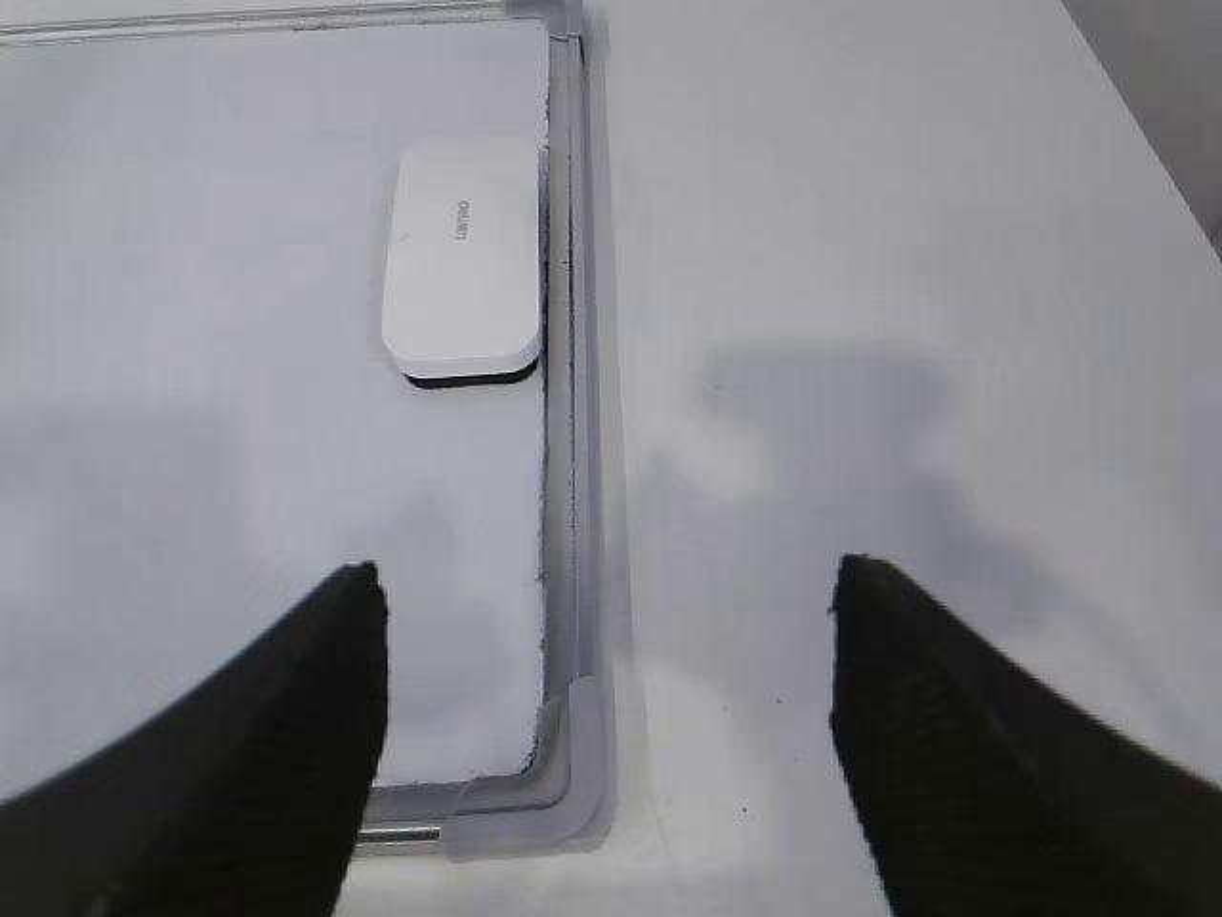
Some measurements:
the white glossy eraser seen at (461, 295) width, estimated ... 6.4 cm
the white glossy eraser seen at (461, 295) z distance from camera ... 38.3 cm
